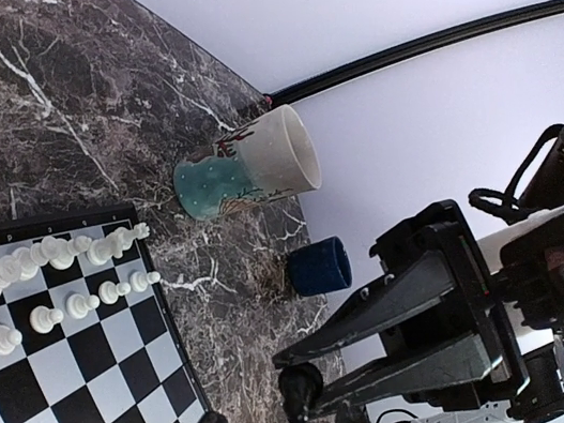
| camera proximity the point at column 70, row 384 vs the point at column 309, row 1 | the point at column 70, row 384 |
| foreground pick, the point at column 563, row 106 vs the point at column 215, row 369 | the point at column 215, row 369 |
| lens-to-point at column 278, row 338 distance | 0.489 m |
